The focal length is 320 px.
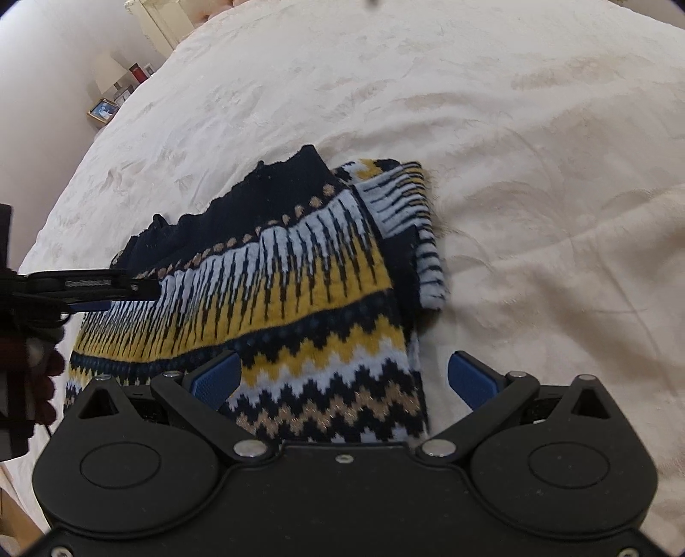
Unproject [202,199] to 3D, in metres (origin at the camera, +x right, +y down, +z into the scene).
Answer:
(-0.173, -0.106, 0.346)

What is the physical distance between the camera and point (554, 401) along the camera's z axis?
76 millimetres

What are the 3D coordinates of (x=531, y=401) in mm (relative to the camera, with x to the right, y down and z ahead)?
(53, 33, 78)

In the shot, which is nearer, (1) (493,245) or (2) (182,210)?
(1) (493,245)

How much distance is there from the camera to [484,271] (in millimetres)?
197

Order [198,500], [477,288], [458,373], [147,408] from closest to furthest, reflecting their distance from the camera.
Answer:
[198,500] < [147,408] < [458,373] < [477,288]

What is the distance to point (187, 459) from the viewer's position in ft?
0.165

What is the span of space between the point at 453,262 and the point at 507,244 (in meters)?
0.041

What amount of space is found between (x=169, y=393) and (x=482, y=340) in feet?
0.556

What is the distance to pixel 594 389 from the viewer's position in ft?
0.230

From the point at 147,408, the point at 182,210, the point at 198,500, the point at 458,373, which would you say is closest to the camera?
the point at 198,500

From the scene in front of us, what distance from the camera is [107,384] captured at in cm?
7.3

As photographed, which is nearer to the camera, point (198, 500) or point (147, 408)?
point (198, 500)

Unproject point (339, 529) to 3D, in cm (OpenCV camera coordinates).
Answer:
(-0.1, 3.7, 3.9)

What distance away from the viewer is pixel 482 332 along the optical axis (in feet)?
0.603

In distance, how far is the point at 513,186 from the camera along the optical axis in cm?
20.6

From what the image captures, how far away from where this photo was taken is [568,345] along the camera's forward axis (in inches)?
6.20

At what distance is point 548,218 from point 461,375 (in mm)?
144

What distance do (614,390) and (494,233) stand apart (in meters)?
0.134

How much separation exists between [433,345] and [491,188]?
12.4cm

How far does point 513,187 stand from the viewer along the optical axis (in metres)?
0.206

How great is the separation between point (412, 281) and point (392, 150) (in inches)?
5.39

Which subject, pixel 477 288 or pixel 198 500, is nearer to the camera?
pixel 198 500
